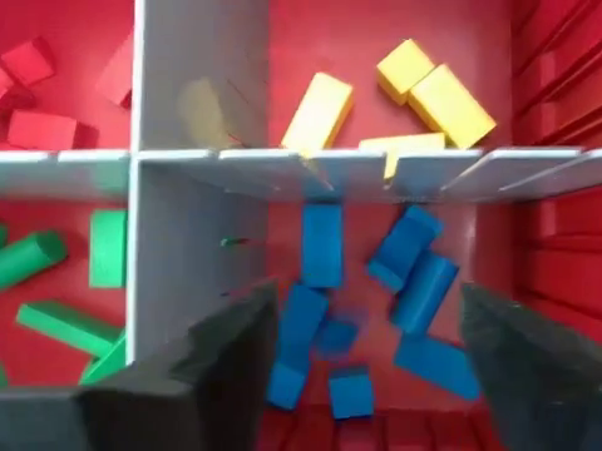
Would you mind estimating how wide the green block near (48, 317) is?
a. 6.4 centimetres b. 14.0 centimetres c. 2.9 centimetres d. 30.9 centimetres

c

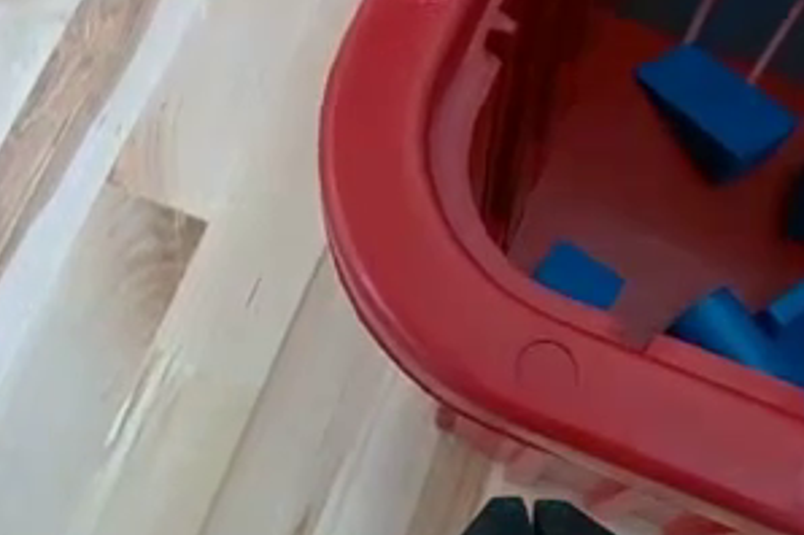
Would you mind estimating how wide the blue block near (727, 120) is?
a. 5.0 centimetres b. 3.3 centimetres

b

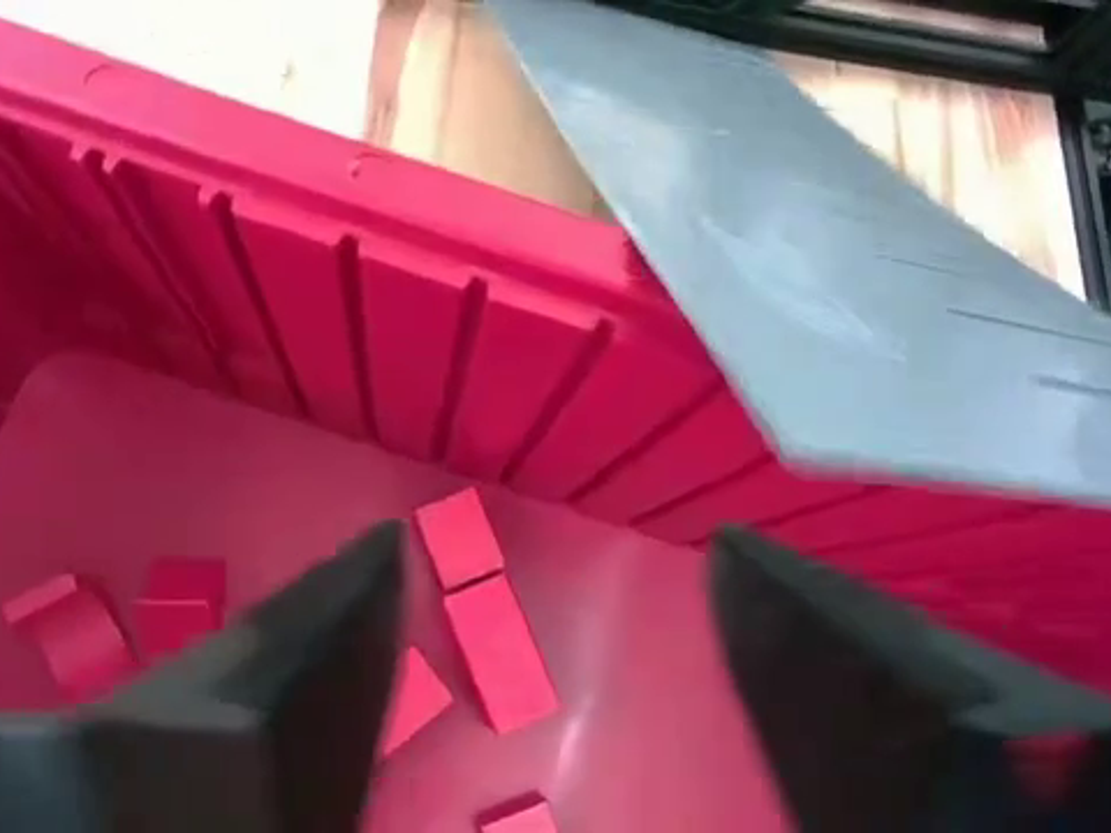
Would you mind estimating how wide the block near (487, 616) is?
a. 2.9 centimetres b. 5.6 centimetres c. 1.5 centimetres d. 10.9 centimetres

a

